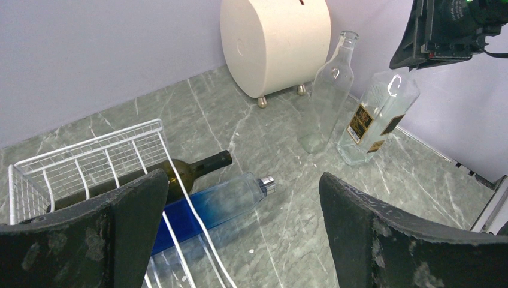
### Tell me the width of the square labelled bottle at (377, 117) in the real world. Answer in centimeters. Just the number.
8

### How far does the camera sit from the blue bottle at (215, 201) in centimeters? Just the number.
40

### What depth would a depth sensor at the camera report for the dark wine bottle at (191, 170) in centimeters? Just the number.
46

